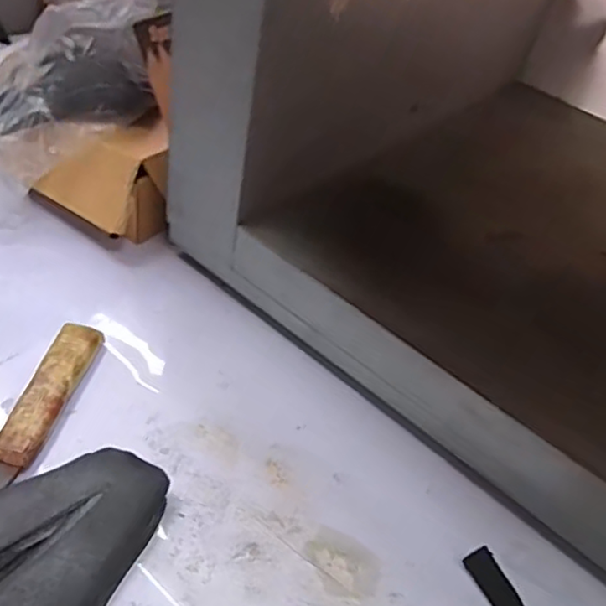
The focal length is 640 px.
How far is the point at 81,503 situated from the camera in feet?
1.413

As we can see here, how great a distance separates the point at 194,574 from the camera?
433 millimetres

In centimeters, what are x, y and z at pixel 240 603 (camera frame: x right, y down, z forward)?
(-4.5, 21.3, 42.2)

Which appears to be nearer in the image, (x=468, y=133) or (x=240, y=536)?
(x=240, y=536)

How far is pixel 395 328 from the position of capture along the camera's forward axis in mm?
531

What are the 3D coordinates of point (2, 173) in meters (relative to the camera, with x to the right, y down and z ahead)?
(-0.327, -0.137, 0.683)

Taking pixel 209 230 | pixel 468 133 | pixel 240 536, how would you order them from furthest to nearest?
pixel 468 133 > pixel 209 230 > pixel 240 536

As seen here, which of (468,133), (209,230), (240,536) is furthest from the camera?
(468,133)

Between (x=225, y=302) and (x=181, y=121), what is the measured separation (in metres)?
0.179

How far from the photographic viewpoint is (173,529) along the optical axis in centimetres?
45.6

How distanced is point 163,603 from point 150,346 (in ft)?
0.833

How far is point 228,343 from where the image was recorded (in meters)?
0.621

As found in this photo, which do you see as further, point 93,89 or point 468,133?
point 468,133

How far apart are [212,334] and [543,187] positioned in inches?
15.33

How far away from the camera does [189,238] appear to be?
66.5 cm

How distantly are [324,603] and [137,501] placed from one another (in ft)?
0.508

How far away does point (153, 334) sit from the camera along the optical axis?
609mm

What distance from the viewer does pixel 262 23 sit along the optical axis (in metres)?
0.492

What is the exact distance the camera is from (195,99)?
56.7 cm

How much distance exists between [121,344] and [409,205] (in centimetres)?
31.1

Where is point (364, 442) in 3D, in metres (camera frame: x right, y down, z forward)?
(0.051, 0.125, 0.563)

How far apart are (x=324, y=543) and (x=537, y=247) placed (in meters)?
0.369
